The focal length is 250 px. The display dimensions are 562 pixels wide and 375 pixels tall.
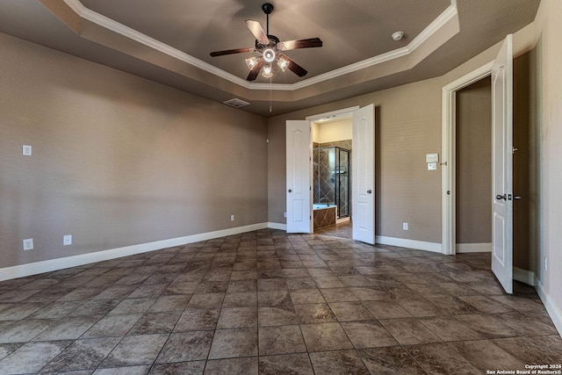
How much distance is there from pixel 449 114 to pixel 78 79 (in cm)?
503

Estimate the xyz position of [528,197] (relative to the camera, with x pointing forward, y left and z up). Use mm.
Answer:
(2477, -2496, -98)

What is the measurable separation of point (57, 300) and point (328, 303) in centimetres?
240

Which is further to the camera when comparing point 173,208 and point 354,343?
point 173,208

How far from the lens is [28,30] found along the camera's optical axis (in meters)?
2.56

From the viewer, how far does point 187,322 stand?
183 centimetres

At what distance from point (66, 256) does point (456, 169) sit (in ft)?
17.9

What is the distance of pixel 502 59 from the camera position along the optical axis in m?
2.33

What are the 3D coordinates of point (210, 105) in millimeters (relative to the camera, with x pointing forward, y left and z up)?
(4648, 1340, 1548)

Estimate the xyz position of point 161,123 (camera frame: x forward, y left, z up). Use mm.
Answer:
(3945, 1928, 1031)

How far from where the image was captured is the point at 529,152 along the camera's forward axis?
95.5 inches

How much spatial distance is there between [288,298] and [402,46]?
354 cm

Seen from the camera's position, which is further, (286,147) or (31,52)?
(286,147)

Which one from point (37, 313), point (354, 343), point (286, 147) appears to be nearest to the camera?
point (354, 343)

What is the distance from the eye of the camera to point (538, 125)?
7.39ft

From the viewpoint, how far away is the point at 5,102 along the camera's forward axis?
104 inches

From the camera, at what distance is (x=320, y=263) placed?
3197 millimetres

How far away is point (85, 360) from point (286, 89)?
4.55 metres

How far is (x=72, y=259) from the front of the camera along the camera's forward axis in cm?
309

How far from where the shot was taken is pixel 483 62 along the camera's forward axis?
295 cm

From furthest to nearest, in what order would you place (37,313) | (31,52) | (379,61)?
(379,61), (31,52), (37,313)

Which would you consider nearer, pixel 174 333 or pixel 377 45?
pixel 174 333

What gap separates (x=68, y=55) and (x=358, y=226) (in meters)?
4.86
